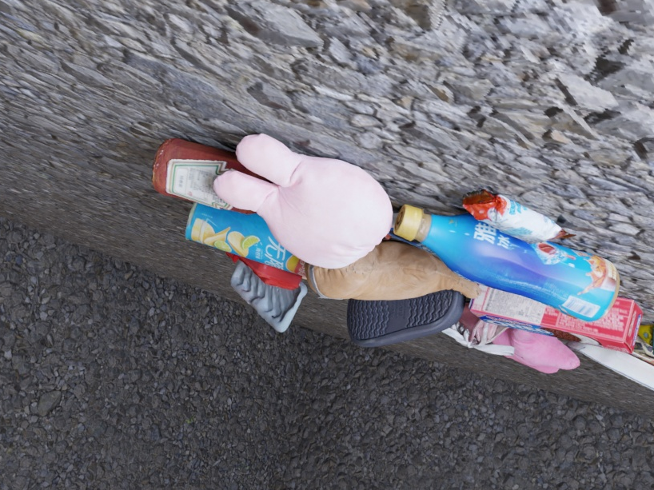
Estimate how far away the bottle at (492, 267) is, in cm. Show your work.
Edges: (393, 223), (616, 297)
Actual size parallel to the image plane ≈ 22.3 cm
Size in the image = sqrt((616 - 393)^2 + (297 - 223)^2) = 235 px
Focal length ≈ 730 px
Depth = focal length * actual size / size in the image = 730 * 22.3 / 235 = 69.3 cm
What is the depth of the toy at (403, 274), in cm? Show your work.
Edges: (308, 283), (478, 284)
Actual size parallel to the image plane ≈ 21.4 cm
Size in the image = sqrt((478 - 308)^2 + (284 - 283)^2) = 170 px
Depth = focal length * actual size / size in the image = 730 * 21.4 / 170 = 91.9 cm
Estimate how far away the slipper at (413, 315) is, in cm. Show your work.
Edges: (346, 323), (463, 311)
Actual size parallel to the image plane ≈ 17.6 cm
Size in the image = sqrt((463 - 346)^2 + (323 - 311)^2) = 118 px
Depth = focal length * actual size / size in the image = 730 * 17.6 / 118 = 108.9 cm
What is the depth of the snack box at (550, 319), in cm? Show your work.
Edges: (479, 294), (638, 328)
Actual size parallel to the image plane ≈ 20.6 cm
Size in the image = sqrt((638 - 479)^2 + (328 - 294)^2) = 163 px
Depth = focal length * actual size / size in the image = 730 * 20.6 / 163 = 92.3 cm
